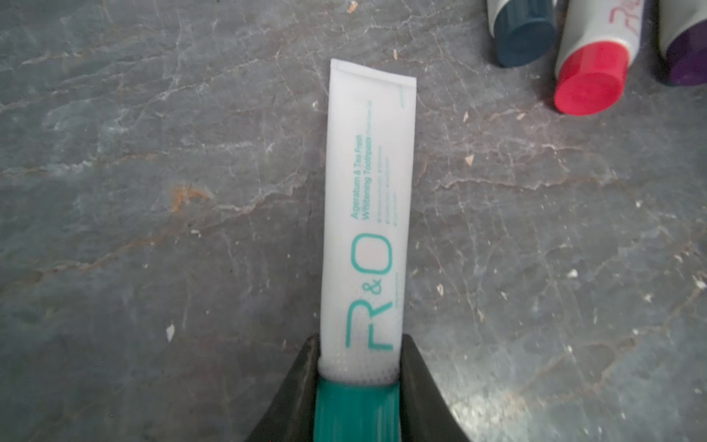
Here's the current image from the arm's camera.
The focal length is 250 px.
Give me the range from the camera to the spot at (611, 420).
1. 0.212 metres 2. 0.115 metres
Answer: 2
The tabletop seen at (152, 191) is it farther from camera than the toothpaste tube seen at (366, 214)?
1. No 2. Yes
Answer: 2
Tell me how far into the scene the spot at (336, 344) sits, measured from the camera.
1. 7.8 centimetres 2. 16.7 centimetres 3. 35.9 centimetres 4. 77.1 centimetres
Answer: 1
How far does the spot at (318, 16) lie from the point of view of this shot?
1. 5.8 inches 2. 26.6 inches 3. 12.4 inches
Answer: 1
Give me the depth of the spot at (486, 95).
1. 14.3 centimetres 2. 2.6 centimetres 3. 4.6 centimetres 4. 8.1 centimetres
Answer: 1
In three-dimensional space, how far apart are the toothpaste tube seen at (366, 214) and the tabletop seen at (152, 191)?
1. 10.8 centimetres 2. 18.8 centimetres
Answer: 1
